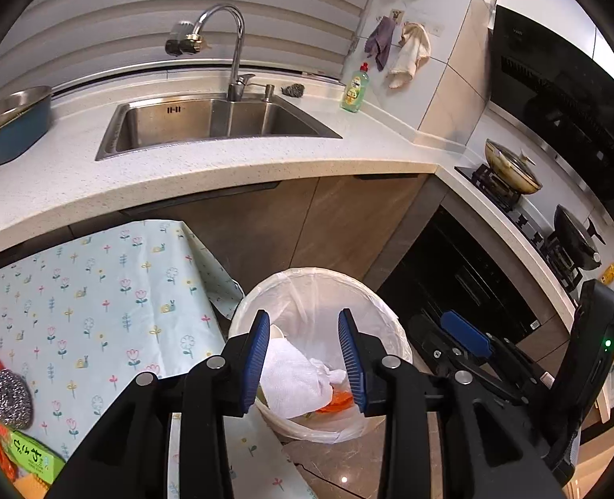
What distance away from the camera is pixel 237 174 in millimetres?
381

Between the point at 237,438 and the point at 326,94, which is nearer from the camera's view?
the point at 237,438

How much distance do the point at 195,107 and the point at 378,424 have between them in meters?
0.902

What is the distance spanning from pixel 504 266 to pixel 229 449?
0.863 m

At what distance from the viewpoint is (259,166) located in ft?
1.291

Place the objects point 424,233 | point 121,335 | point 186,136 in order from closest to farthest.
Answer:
1. point 121,335
2. point 186,136
3. point 424,233

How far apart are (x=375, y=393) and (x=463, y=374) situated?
3.3cm

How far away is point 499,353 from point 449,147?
112.3cm

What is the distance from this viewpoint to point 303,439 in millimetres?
206

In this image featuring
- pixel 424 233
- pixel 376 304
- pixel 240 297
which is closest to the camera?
pixel 376 304

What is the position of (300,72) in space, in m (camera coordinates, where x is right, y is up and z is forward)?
(-0.025, 0.762, 0.862)

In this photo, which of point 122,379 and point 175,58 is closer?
point 122,379

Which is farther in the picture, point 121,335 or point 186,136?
point 186,136

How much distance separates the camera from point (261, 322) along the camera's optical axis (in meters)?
0.113

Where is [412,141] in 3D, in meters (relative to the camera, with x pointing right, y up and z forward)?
(0.393, 0.401, 0.790)

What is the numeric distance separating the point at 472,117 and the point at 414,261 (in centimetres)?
80.5

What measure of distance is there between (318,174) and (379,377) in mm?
450

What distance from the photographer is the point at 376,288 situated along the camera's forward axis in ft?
3.854

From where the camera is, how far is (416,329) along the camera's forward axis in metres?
0.161

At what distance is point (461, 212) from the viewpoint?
2.354ft

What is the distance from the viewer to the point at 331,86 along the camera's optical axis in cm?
92.6

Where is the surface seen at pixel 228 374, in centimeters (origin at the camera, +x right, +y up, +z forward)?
(-2.8, -4.4, 7.6)

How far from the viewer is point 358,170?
1.772ft
